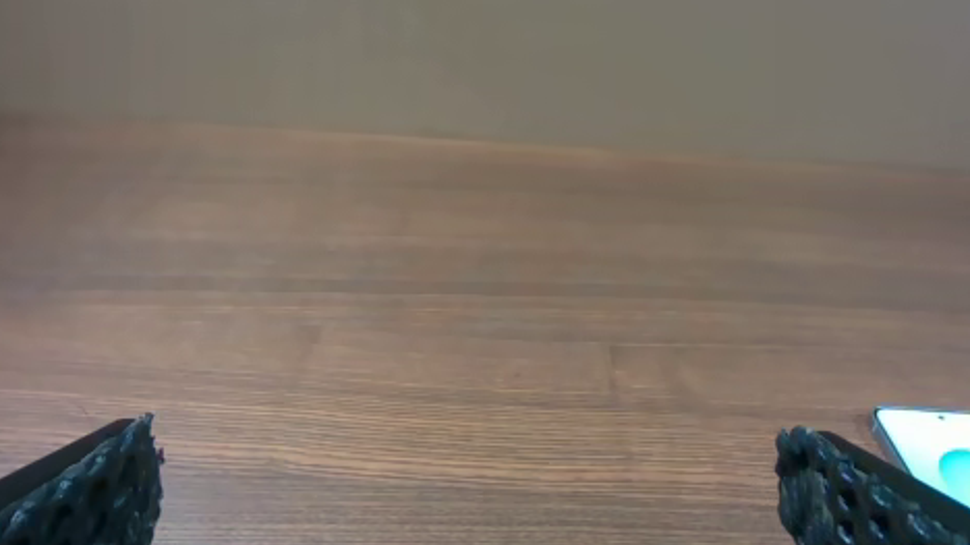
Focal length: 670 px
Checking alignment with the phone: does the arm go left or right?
For the phone, it's right.
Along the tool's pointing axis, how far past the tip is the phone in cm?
Roughly 17.0 centimeters.
